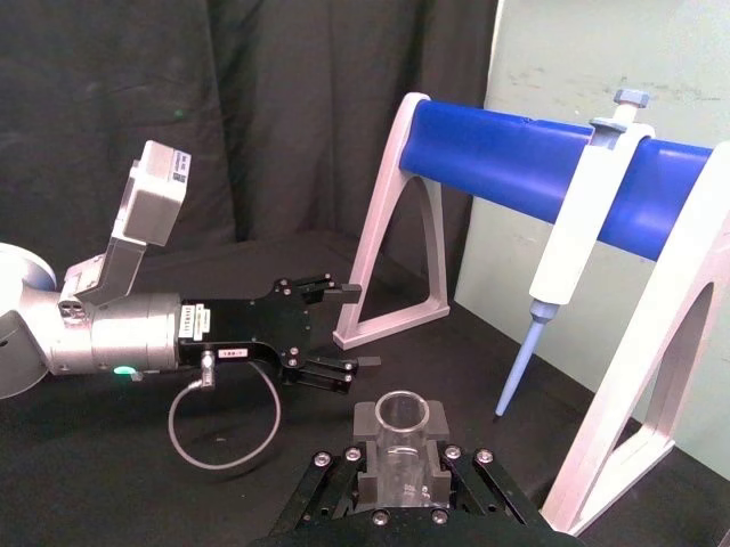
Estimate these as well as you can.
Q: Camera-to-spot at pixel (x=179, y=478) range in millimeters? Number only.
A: 355
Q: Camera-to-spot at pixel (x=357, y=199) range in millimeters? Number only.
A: 866
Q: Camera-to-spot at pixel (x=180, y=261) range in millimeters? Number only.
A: 706
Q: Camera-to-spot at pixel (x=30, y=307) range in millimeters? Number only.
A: 282
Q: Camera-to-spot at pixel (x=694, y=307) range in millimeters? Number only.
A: 302
